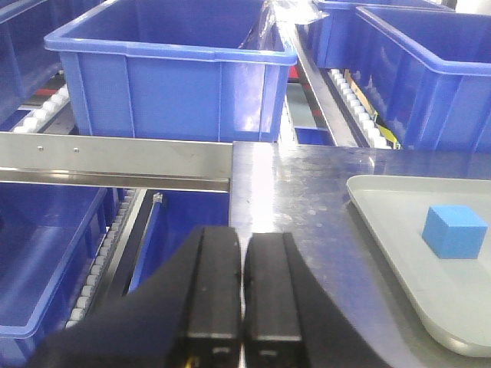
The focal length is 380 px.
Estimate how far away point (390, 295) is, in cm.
30.1
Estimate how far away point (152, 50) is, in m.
0.512
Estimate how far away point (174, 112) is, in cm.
58.0
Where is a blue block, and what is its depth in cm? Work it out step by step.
Location: (453, 230)
Opposite edges: (454, 205), (454, 258)
Size in the image = 258 - 205 = 53 px
Physical size ≈ 4.8 cm
Depth = focal length * physical size / size in the image = 380 * 4.8 / 53 = 34.4 cm
